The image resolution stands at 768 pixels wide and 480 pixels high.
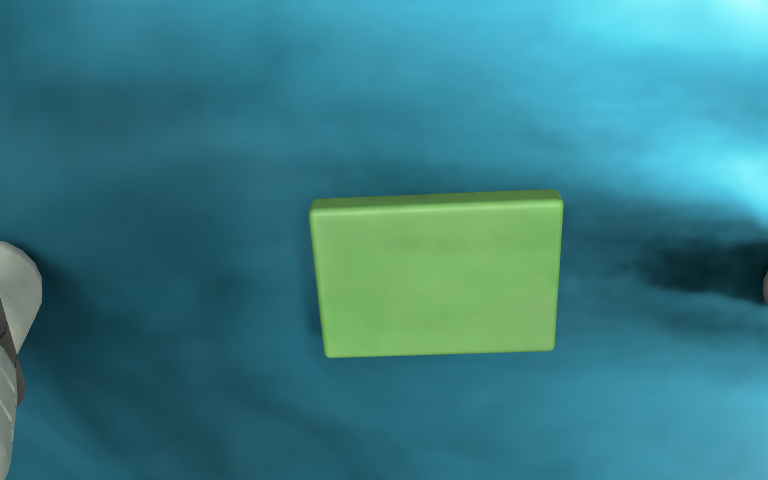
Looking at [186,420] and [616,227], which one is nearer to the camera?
[616,227]

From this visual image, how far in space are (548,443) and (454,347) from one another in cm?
5.9

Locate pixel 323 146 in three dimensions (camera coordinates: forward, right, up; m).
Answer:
(0.193, -0.017, 0.026)

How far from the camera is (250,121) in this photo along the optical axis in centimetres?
19.1

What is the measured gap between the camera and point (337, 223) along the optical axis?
0.19 meters

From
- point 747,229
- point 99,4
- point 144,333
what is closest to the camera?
point 99,4

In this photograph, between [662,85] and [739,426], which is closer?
[662,85]

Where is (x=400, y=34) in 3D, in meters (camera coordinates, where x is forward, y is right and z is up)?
(0.179, 0.004, 0.053)

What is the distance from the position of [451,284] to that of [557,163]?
4.5cm

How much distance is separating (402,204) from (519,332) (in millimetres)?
53

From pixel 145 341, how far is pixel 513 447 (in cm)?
12.8

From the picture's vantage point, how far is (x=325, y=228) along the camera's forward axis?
0.634 feet

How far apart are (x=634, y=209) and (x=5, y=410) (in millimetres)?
167

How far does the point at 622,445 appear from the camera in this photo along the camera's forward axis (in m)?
0.24

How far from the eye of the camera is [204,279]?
0.21 meters

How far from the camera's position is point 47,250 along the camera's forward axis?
8.26 inches

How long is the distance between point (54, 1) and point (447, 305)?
13.2 centimetres

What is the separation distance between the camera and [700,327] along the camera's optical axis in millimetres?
216

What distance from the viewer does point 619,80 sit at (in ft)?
0.60

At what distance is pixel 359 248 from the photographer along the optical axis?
0.642ft

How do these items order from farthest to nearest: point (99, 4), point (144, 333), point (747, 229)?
point (144, 333)
point (747, 229)
point (99, 4)

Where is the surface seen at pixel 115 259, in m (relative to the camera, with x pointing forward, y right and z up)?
(0.211, -0.081, -0.006)

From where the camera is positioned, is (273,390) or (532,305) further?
(273,390)
